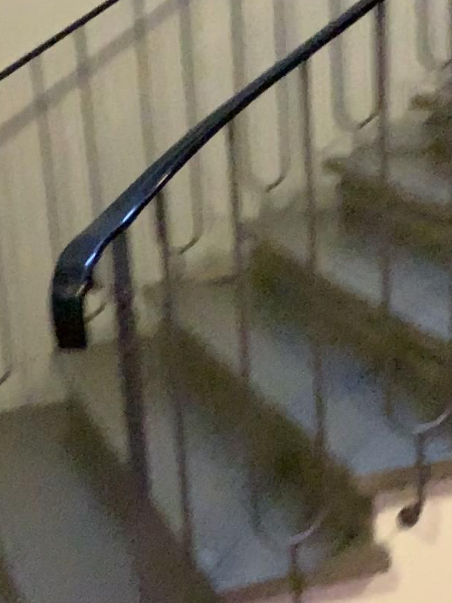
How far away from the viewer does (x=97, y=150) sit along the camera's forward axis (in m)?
3.84

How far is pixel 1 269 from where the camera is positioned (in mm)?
3844

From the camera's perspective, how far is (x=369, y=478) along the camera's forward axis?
2298 mm

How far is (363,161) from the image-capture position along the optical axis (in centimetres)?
388

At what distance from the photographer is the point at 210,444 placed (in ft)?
9.35

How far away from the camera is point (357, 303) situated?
300 centimetres

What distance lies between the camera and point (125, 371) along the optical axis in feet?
7.80

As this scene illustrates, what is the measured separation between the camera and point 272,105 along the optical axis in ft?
12.9
